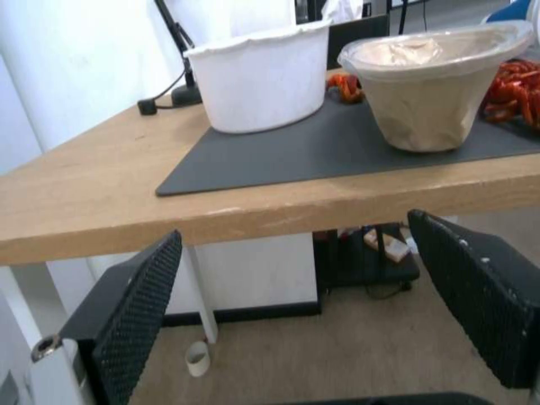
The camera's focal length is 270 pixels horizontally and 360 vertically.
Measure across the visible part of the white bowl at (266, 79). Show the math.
Actual span ≈ 17.8 cm
Edge pixels: (201, 94), (325, 66)
Apparent span = √((325 - 201)² + (94 - 66)²) = 127 px
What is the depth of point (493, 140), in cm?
23.7
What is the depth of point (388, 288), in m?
1.168
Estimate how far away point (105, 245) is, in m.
0.245
